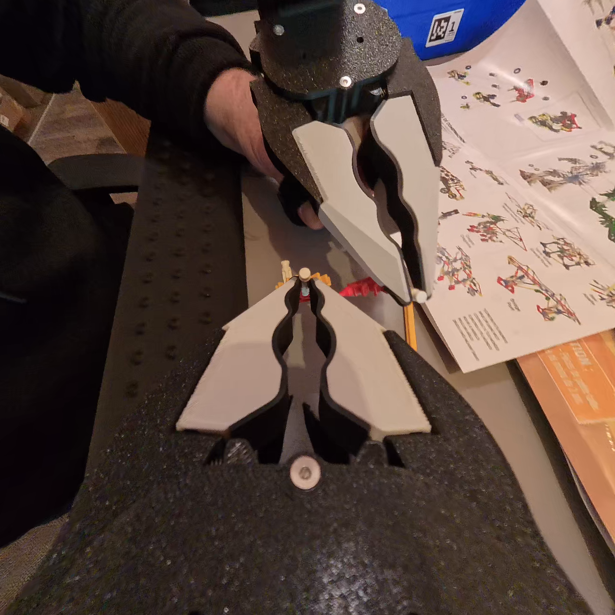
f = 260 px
A straight line from the yellow rod at column 409, row 324 to pixel column 296, row 391 would be 3.8 inches long.
The depth of the yellow rod at column 409, row 324 is 7.5 inches.
Pixel column 326, row 82 and pixel column 573, row 421 sit about 9.0 inches from each other.
Pixel column 218, row 112 sits 8.6 inches from the camera.
The distance between the camera and pixel column 379, row 415 comes out to 2.6 inches.
A straight line from pixel column 218, row 112 to pixel column 262, row 184 would be 2.9 inches long.
Straight-line distance, pixel column 379, row 415 to pixel column 96, row 583: 2.3 inches.
